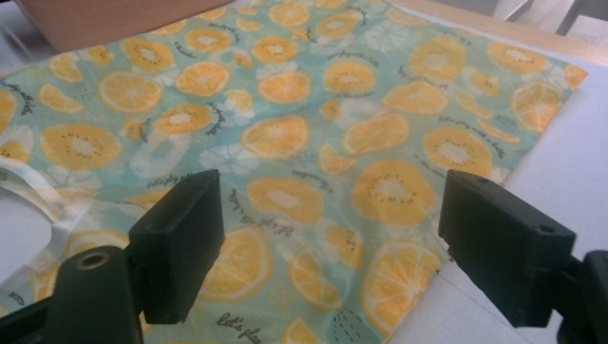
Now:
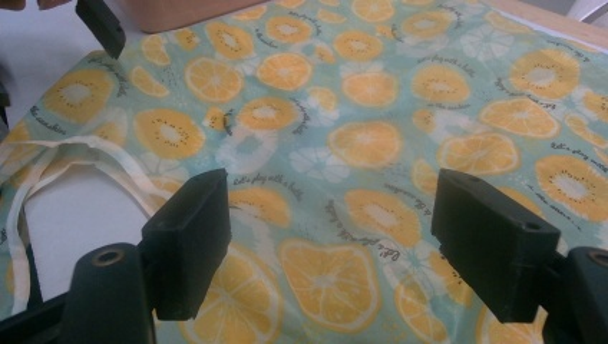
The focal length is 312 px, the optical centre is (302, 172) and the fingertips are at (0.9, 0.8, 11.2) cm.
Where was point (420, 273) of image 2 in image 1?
[314, 244]
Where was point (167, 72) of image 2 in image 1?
[79, 88]
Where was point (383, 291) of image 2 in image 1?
[275, 264]
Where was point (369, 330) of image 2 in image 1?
[254, 297]
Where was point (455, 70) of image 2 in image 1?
[362, 63]
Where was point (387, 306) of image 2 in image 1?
[278, 276]
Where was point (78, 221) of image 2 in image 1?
out of view
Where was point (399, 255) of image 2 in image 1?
[293, 231]
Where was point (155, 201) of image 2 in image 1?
[62, 211]
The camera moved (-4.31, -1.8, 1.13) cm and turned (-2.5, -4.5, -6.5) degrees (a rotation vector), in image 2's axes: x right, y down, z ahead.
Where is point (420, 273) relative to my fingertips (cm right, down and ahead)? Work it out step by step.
Match in image 1: (314, 244)
Lens distortion: small
Without the rotation = (314, 244) rotated by (2.5, 4.5, 6.5) degrees = (331, 232)
Shift in x = 331 - 420 = -89 px
Pixels from centre = 331 - 302 = 29 px
Depth = (focal length * move right - pixels from centre * move ahead) / shift = (312 * (-4.31) - 29 * 1.13) / (-89) = (-1344.72 - 32.77) / (-89) = -1377.49 / (-89) = 15.5 cm
Right of the camera = (x - centre x) * depth / focal length = (420 - 302) * 15.5 / 312 = 5.9 cm
Down from the camera = (y - centre y) * depth / focal length = (273 - 172) * 15.5 / 312 = 5.0 cm
From the fingertips = (right, down, depth) - fingertips = (5.9, 5.0, 15.5) - (0.9, 0.8, 11.2) = (5.0, 4.2, 4.3) cm
Would the fingertips close on that exact spot? no
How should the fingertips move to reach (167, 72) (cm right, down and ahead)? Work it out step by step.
Match in image 1: (79, 88)
Lens distortion: small
Without the rotation = (79, 88) rotated by (2.5, 4.5, 6.5) degrees = (122, 55)
Shift in x = 122 - 167 = -45 px
Pixels from centre = 122 - 302 = -180 px
Depth = (focal length * move right - pixels from centre * move ahead) / shift = (312 * (-4.31) - (-180) * 1.13) / (-45) = (-1344.72 - (-203.4)) / (-45) = -1141.32 / (-45) = 25.4 cm
Right of the camera ~ -11.1 cm
Down from the camera ~ -8.2 cm
From the fingertips = (right, down, depth) - fingertips = (-11.1, -8.2, 25.4) - (0.9, 0.8, 11.2) = (-12.0, -9.0, 14.2) cm
Would the fingertips close on that exact spot? no
